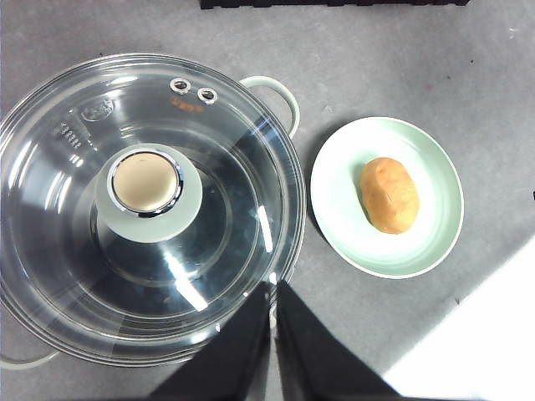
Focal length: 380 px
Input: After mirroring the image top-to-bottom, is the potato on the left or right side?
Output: Right
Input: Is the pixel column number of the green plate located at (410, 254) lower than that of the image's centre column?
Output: No
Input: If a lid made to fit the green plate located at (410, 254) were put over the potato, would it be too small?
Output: No
